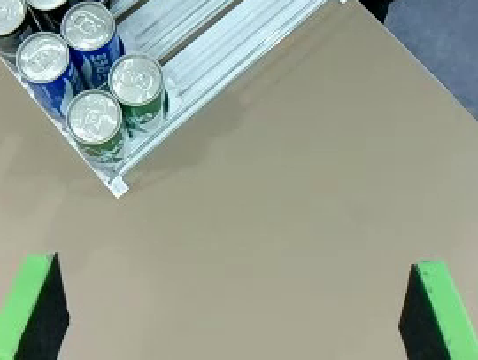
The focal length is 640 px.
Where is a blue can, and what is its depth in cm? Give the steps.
Pixel: (89, 31)
Edge pixels: (71, 52), (115, 34)
Size in pixels = sqrt((115 - 71)^2 + (52 - 34)^2) = 48 px
True size ≈ 4.5 cm
Depth = focal length * true size / size in pixels = 640 * 4.5 / 48 = 60.0 cm
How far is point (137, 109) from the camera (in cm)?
59.0
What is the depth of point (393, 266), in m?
0.69
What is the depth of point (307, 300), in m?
0.67
